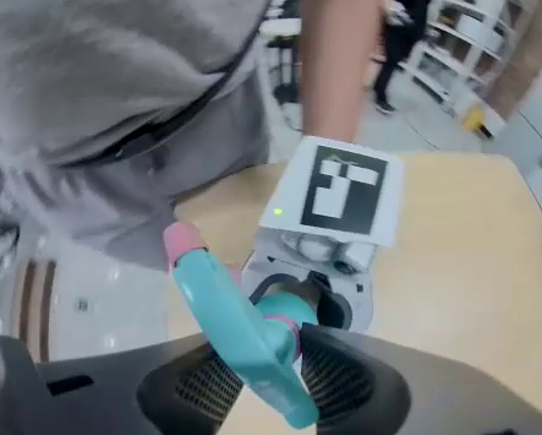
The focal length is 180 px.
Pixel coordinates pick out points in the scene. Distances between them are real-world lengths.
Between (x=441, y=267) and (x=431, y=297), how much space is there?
5.6 centimetres

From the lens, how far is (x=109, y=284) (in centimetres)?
129.1

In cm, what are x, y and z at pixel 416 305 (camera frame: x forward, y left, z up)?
(21.2, -21.7, -12.6)

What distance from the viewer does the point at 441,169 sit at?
1.079ft

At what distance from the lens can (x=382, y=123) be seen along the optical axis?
1776mm

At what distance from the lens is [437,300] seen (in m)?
0.209

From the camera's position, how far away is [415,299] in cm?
21.7

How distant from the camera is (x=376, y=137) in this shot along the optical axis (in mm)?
1660

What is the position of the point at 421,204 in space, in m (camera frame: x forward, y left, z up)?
(0.292, -0.281, 0.031)

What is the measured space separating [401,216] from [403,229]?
26mm

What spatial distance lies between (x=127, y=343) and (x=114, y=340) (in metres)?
0.177

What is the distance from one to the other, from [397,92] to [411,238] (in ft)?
10.095

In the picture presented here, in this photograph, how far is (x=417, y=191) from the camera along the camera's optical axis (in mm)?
305

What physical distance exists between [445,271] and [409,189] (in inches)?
6.48

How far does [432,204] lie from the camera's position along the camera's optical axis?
0.290m

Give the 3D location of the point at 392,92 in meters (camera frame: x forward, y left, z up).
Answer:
(2.137, -1.696, 1.828)

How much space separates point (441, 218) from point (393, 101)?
2.675m

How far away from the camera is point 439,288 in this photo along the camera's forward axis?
0.217m
